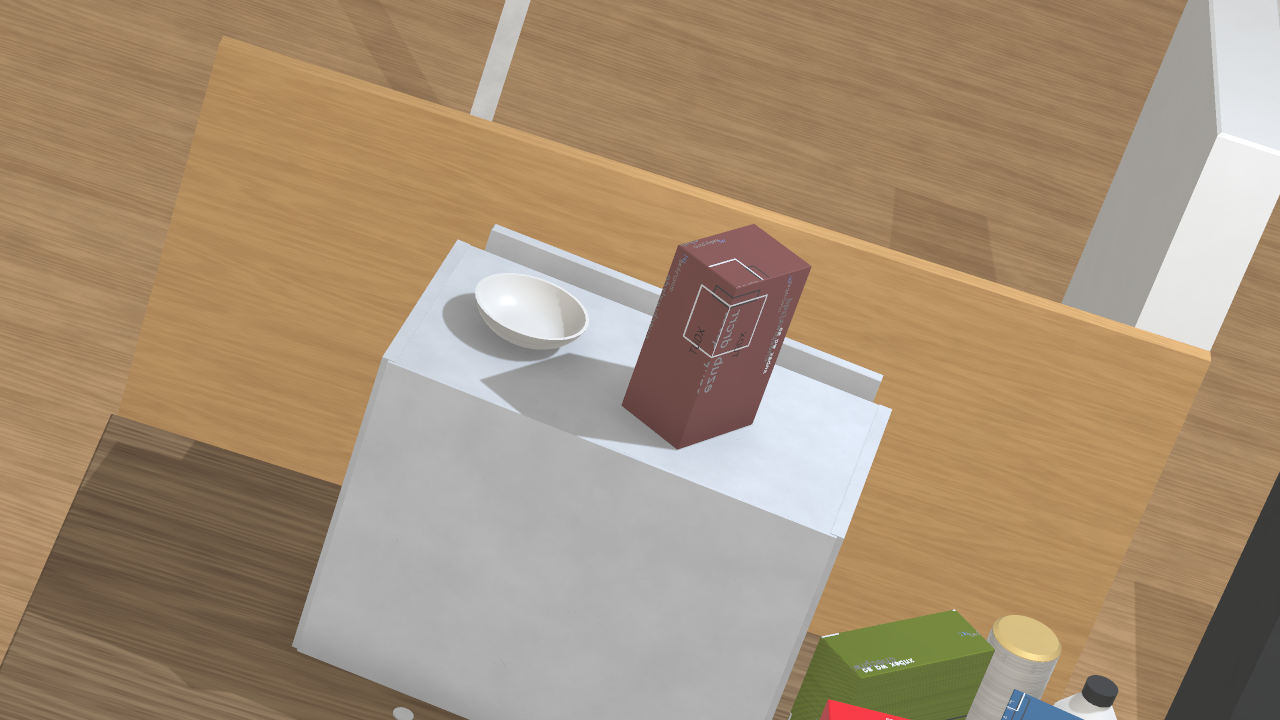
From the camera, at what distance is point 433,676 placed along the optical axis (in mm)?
3310

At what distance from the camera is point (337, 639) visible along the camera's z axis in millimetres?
3316

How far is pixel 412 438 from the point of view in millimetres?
3206

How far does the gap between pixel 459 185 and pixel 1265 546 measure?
4.365 feet

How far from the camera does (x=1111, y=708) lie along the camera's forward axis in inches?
134.45

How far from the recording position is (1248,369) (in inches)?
227.58

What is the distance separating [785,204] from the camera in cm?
578.3

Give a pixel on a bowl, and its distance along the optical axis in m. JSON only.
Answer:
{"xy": [530, 311], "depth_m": 3.305}

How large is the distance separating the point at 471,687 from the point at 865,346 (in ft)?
1.95

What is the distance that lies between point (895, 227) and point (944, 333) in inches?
85.86

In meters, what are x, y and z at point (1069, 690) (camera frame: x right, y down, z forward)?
(0.550, 0.423, 4.896)

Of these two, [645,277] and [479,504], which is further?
[645,277]

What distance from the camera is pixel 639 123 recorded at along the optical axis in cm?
586.3

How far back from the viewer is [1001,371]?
12.038ft

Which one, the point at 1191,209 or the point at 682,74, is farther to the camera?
the point at 682,74

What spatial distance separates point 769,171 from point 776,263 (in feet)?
8.85

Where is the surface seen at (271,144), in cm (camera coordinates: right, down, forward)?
(-35.0, -20.4, 362.9)

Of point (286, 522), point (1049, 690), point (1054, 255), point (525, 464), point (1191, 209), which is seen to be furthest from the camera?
point (1054, 255)
